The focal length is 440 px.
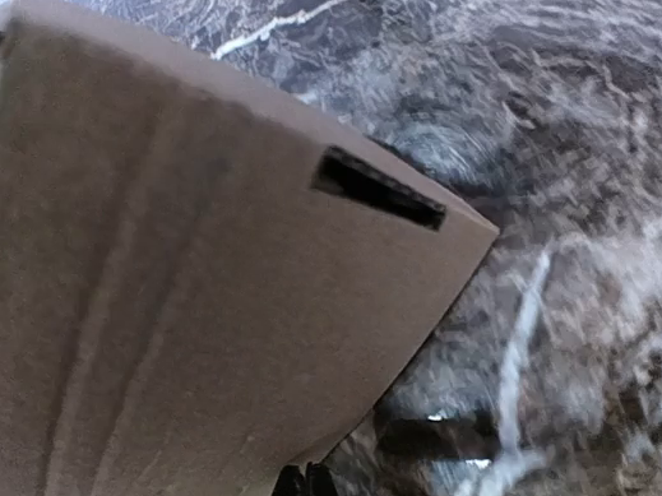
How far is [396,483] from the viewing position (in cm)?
9.8

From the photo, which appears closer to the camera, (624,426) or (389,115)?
(624,426)

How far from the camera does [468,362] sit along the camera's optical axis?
0.092 m

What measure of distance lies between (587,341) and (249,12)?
0.158 metres

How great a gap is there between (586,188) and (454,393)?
0.053m

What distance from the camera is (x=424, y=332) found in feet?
0.312

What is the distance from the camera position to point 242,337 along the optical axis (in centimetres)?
6.1

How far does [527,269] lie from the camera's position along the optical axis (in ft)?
0.283

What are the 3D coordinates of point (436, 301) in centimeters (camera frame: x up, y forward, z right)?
(-1.1, 9.0, 2.2)

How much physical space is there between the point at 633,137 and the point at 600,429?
60 millimetres

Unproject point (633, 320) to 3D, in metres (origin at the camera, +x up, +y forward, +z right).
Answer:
(-0.014, 0.071, 0.060)

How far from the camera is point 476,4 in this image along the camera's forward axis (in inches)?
3.83

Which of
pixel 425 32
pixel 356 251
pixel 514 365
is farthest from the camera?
pixel 425 32

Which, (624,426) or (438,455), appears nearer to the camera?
(624,426)

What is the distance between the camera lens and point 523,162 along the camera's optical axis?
0.089 m

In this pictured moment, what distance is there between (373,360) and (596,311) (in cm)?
4.8

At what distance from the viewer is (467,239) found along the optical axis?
0.273 ft

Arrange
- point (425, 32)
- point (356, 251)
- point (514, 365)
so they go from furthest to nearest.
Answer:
point (425, 32)
point (514, 365)
point (356, 251)

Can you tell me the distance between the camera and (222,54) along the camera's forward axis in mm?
160

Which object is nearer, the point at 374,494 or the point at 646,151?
the point at 646,151

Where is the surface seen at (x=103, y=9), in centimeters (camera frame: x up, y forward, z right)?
(18.4, 26.7, -16.9)

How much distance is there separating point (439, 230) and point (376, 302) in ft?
0.055

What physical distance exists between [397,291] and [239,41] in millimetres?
125
